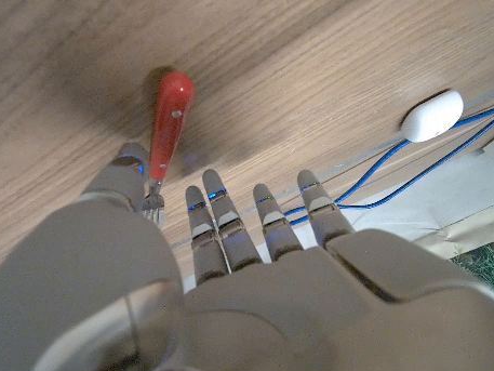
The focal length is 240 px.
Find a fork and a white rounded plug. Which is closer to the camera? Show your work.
Fork: at (176, 90), depth ≈ 12.1 cm
White rounded plug: at (432, 117), depth ≈ 24.1 cm
Comparison: 12.1 < 24.1
Closer to the camera: fork
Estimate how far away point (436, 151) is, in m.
0.41
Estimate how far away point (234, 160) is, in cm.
22.1
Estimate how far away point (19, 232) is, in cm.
20.5
